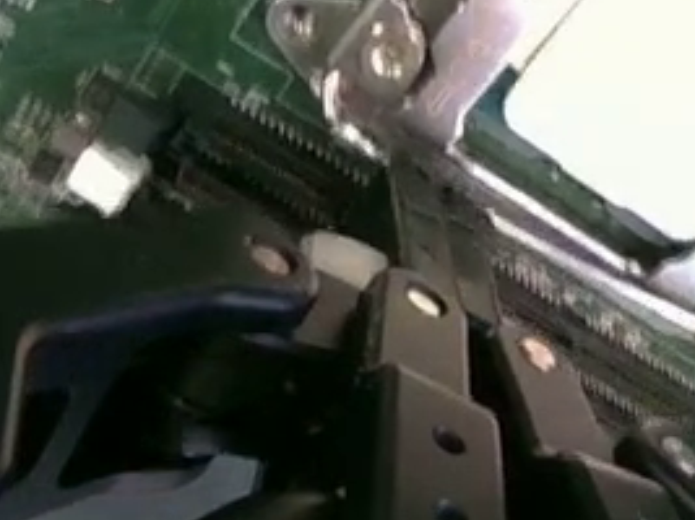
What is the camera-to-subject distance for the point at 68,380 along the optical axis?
9.0 cm

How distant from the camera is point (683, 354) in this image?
176mm

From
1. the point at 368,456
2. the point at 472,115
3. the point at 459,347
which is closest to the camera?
the point at 368,456

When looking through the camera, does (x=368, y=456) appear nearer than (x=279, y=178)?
Yes

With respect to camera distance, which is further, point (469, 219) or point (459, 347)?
point (469, 219)

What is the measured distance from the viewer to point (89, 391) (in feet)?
0.308

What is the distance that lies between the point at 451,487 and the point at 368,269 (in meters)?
0.049

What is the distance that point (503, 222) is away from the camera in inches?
6.39

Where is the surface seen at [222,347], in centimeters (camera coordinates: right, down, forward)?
(-1.3, 0.9, 10.5)

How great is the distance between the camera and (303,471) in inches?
4.06

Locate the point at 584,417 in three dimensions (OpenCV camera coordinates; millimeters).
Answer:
(27, 18, 117)

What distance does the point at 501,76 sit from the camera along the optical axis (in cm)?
14.6

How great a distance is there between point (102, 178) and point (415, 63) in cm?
4.6

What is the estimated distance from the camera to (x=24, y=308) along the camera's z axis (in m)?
0.085

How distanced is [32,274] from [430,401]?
0.124 ft

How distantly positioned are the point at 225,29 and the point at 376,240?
3.7 centimetres

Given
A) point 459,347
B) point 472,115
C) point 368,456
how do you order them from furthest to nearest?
point 472,115
point 459,347
point 368,456

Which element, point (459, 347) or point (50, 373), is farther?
point (459, 347)

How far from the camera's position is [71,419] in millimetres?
94

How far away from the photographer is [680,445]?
4.74 inches

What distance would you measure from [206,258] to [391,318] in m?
0.022

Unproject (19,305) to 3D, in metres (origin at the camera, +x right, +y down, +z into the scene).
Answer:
(-0.027, 0.004, 0.085)
